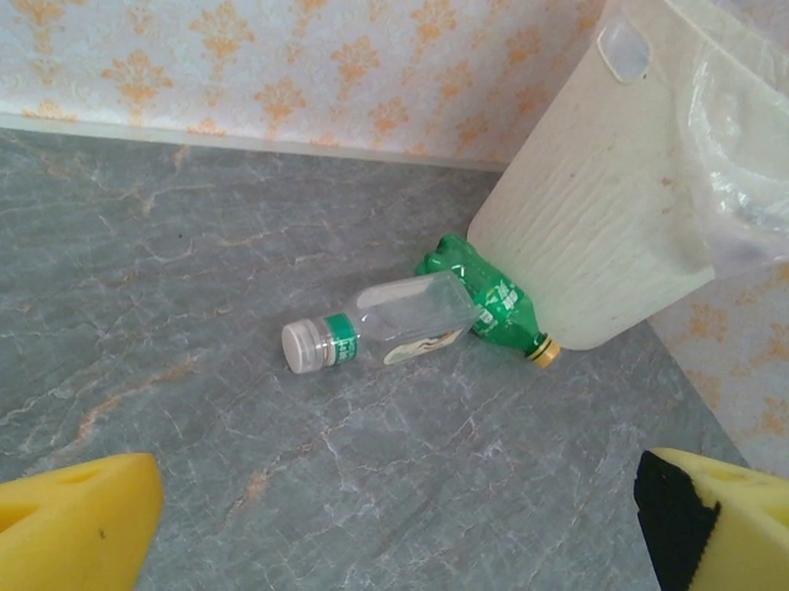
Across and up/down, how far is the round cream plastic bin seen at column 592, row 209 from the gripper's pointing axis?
6.8 inches to the right, 1.7 inches down
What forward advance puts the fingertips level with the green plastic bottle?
13.5 inches
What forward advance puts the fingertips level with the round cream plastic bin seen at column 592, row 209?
13.6 inches
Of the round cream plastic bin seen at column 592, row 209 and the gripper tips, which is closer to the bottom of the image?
the gripper tips
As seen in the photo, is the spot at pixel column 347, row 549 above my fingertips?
no
